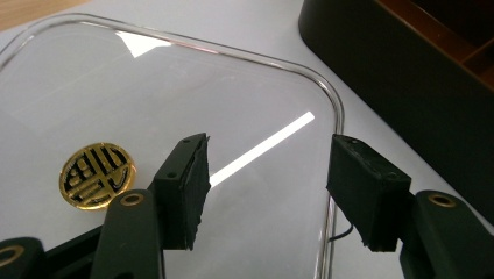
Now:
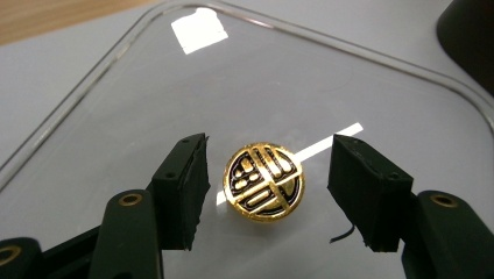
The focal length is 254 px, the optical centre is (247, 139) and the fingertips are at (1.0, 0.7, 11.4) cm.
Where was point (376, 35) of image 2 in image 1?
[245, 34]
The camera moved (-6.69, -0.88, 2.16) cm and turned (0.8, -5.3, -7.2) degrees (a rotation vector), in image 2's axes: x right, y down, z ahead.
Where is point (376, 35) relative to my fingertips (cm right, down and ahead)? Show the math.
Same point in image 1: (245, 34)
Lens distortion: small
With the camera's turn undone = (245, 34) rotated by (-0.8, 5.3, 7.2) degrees = (281, 40)
Shift in x = 281 - 376 = -95 px
Pixels from centre = 281 - 247 = 34 px
Depth = (focal length · move right - pixels from centre · move ahead) / shift = (254 · (-6.69) - 34 · 2.16) / (-95) = (-1699.26 - 73.44) / (-95) = -1772.7 / (-95) = 18.7 cm
Right of the camera ≈ 9.7 cm
Down from the camera ≈ -7.7 cm
Offset = (right, down, depth) - fingertips = (9.7, -7.7, 18.7) - (1.0, 0.7, 11.4) = (8.7, -8.4, 7.3) cm
Is that point where the fingertips would close? no
